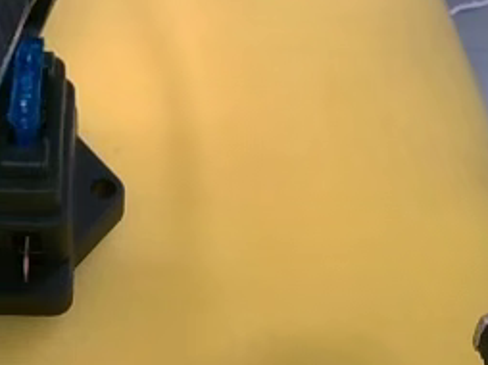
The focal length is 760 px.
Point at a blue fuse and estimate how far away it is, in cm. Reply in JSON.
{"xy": [29, 52], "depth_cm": 12.2}
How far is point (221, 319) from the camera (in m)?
0.145
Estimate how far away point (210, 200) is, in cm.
16.1
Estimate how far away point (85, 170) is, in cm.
15.2
